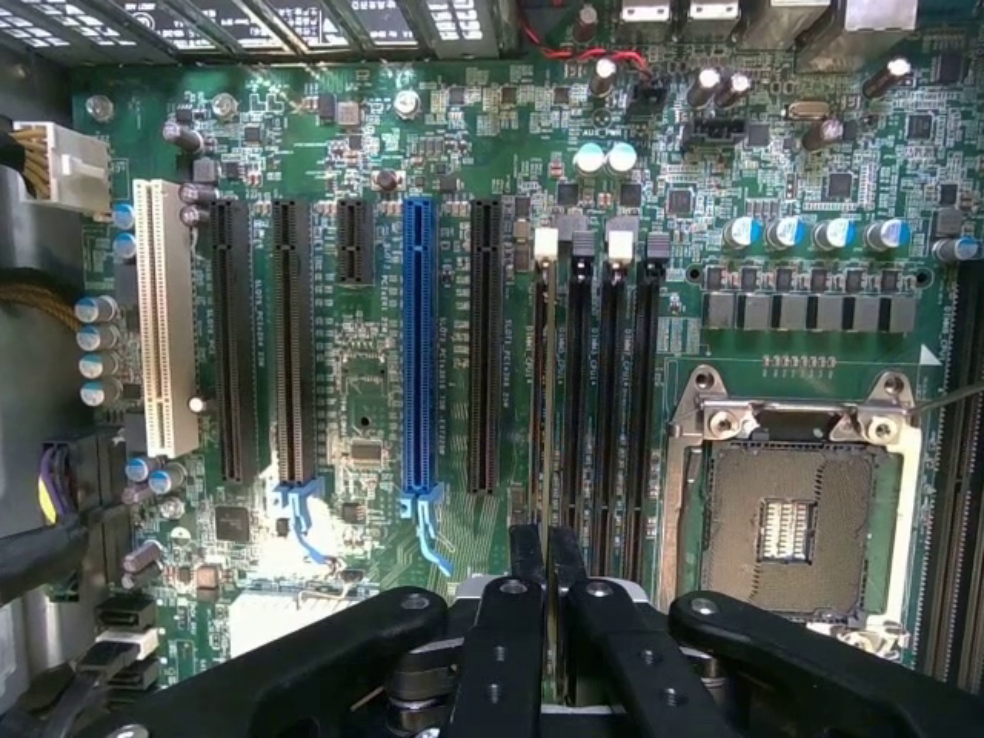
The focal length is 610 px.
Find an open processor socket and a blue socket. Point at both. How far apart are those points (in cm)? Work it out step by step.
Open processor socket: pixel (791, 515), depth ≈ 18.8 cm
Blue socket: pixel (418, 354), depth ≈ 18.5 cm
Offset in the image plane ≈ 12.6 cm
Depth offset = 18.8 - 18.5 = 0.3 cm
Distance = sqrt(offset in the image plane^2 + depth offset^2) = sqrt(12.6^2 + 0.3^2) = 12.6 cm
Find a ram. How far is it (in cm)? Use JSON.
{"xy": [541, 400], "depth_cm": 19.0}
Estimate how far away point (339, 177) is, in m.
0.187
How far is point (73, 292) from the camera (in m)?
0.194
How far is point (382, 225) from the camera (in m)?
0.188
